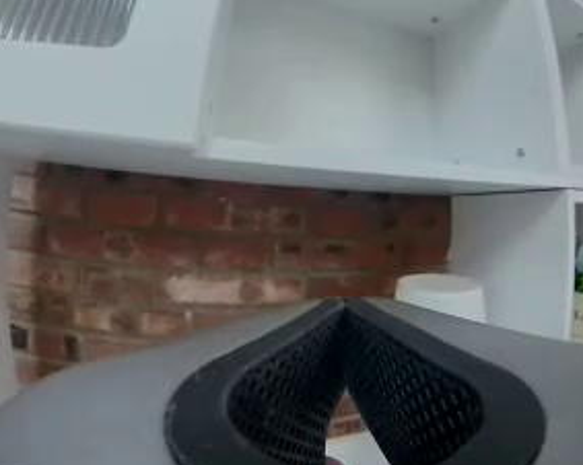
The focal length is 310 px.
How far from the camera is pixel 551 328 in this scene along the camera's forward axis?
329mm

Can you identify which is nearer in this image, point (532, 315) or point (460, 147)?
point (532, 315)

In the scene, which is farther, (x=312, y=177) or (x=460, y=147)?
(x=460, y=147)

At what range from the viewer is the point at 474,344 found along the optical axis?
72 mm

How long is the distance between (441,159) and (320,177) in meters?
0.333

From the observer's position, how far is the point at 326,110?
46.8 cm

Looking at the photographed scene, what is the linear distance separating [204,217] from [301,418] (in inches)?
17.49

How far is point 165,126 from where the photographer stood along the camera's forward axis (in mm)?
179

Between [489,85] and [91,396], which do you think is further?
[489,85]

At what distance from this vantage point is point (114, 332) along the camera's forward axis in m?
0.496

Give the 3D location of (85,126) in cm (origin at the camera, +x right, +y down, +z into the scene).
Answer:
(-12.7, -5.7, 16.8)

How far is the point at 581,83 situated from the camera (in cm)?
41.9

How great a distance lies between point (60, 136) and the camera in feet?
0.571

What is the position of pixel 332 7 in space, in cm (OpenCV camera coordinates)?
(6.4, -38.9, 44.4)

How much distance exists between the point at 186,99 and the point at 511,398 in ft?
0.666

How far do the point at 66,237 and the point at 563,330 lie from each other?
0.708 meters

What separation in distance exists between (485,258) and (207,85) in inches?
18.18

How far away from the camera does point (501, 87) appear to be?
35.8 centimetres

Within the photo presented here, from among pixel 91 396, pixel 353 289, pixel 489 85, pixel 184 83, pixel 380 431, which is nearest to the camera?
pixel 91 396

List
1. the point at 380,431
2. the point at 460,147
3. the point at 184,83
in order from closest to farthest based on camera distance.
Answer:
the point at 380,431, the point at 184,83, the point at 460,147

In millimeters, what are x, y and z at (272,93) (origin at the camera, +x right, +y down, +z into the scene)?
(-33, -211, 447)

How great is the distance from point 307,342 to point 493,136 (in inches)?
17.64

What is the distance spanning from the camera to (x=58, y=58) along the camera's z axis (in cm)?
15.9
